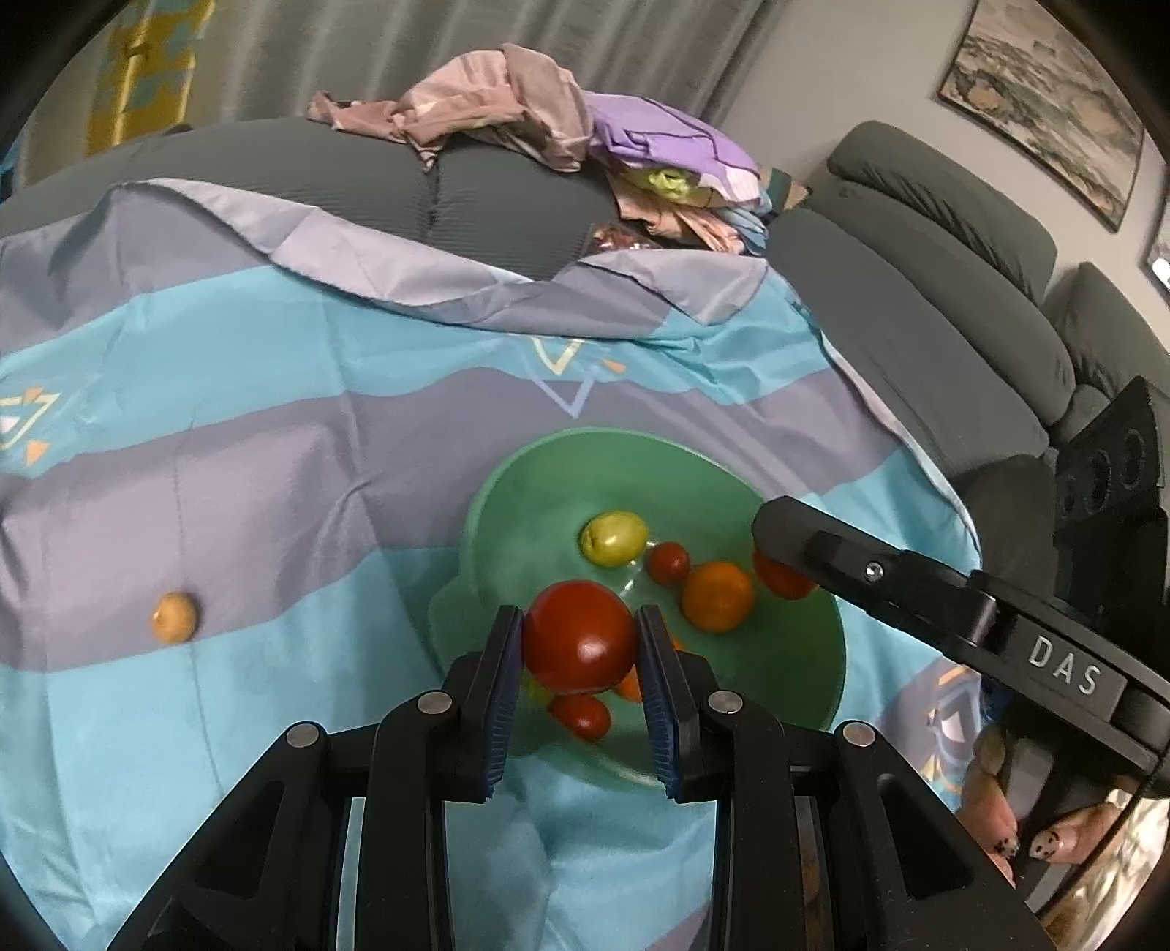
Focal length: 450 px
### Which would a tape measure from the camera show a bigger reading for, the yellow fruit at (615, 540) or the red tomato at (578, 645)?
the yellow fruit

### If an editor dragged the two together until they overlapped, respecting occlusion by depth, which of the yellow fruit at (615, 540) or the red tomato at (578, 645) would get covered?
the yellow fruit

